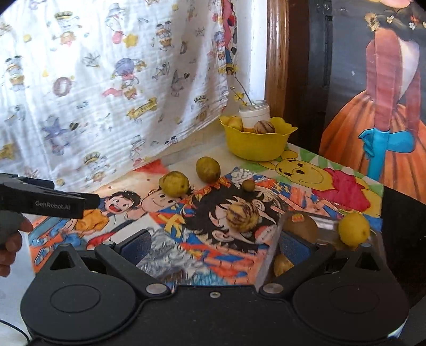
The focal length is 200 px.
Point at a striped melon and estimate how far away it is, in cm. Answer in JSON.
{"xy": [242, 216], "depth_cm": 29.5}
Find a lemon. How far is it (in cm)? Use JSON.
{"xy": [353, 229], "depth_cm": 24.8}
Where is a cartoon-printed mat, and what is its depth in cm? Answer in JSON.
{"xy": [306, 170], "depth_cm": 51.0}
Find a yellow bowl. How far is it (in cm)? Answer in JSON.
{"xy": [255, 143], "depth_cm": 48.2}
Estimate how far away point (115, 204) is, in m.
0.368
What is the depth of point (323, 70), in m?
0.606
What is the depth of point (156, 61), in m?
0.329
